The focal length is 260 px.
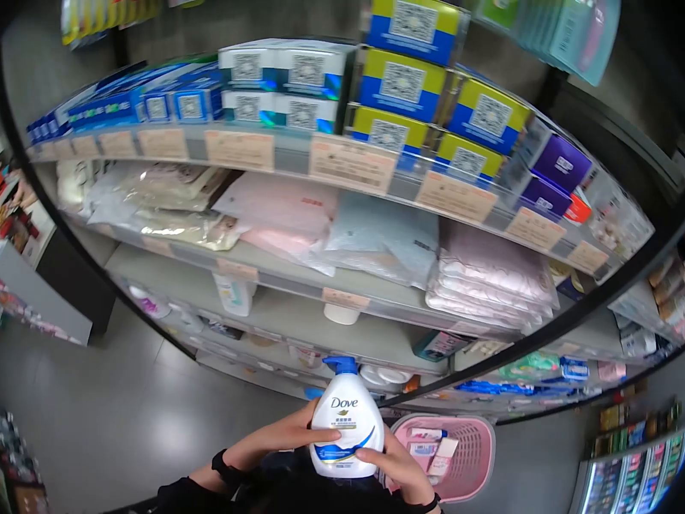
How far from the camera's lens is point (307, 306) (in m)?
0.529

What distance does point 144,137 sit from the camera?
0.164 m

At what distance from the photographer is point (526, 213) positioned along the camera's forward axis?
16.0 cm

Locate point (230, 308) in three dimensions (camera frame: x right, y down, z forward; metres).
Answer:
(-0.218, 0.100, 0.473)

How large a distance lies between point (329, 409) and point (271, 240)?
255 millimetres

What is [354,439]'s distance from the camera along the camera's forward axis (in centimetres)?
30.4

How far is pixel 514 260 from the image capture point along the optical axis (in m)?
0.272

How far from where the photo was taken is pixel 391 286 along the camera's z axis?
0.324m

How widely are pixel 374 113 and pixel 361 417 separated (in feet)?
1.189

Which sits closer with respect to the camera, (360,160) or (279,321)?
(360,160)

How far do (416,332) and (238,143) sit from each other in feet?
1.626

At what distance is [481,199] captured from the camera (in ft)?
0.536

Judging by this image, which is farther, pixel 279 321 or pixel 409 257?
pixel 279 321

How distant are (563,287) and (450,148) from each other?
16.70 inches

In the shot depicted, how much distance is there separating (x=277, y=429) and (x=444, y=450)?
2.667 feet

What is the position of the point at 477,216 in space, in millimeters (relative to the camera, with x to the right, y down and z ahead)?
(99, -31, 175)

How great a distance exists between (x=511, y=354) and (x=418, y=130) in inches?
14.35

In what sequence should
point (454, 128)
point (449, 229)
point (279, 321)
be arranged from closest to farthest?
point (454, 128) → point (449, 229) → point (279, 321)

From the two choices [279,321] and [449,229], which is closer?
[449,229]

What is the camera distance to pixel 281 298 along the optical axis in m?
0.527

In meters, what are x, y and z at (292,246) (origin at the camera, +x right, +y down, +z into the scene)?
(-0.060, -0.013, 0.313)

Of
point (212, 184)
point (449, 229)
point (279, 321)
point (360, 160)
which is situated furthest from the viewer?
point (279, 321)

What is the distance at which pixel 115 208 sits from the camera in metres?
0.288
